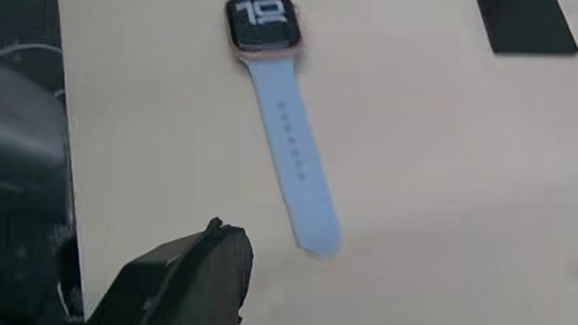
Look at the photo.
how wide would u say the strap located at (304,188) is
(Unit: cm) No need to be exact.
about 2 cm
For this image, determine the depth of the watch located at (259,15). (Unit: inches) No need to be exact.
about 11 in
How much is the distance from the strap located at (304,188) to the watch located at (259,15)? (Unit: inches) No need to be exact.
about 4 in
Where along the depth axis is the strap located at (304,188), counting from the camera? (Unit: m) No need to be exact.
about 0.24 m
